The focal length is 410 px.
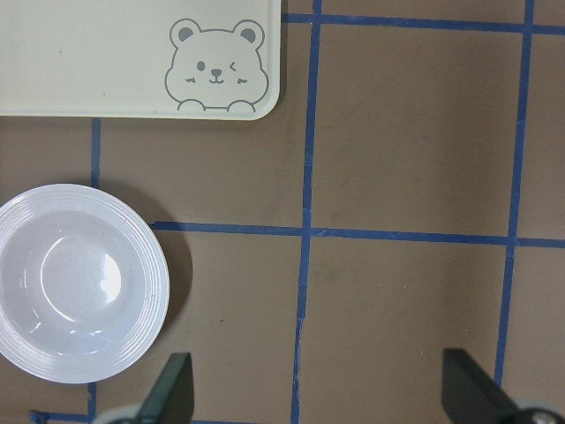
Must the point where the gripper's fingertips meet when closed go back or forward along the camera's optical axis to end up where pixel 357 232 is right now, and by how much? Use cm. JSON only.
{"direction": "forward", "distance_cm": 31.6}

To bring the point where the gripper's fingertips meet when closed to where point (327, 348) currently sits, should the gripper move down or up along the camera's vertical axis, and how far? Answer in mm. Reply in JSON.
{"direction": "down", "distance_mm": 106}

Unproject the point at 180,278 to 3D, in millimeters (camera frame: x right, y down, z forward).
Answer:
(-126, 82, 481)

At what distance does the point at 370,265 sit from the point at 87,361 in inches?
13.49

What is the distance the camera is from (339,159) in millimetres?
469

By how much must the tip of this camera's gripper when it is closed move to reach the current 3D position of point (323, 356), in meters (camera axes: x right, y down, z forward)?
(0.032, 0.116, 0.327)

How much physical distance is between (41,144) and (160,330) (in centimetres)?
25.7

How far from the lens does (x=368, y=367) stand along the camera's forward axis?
488 millimetres

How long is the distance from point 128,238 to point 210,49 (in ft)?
0.752

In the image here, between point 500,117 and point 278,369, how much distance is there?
15.42 inches

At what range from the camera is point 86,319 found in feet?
1.572

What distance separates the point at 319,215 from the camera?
0.474m

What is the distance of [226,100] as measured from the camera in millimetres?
462

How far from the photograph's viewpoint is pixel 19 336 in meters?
0.461

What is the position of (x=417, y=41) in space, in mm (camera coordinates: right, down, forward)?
(145, -188, 458)

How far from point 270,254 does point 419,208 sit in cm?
18.1

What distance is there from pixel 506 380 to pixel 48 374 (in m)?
0.535

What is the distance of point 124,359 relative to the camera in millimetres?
462

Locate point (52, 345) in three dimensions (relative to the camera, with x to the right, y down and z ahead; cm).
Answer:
(-27.1, 15.7, 46.7)

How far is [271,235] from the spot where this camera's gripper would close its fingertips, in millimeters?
319

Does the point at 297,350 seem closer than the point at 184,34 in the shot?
No

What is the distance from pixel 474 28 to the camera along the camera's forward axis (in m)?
0.457

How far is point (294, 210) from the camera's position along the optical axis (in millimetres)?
474
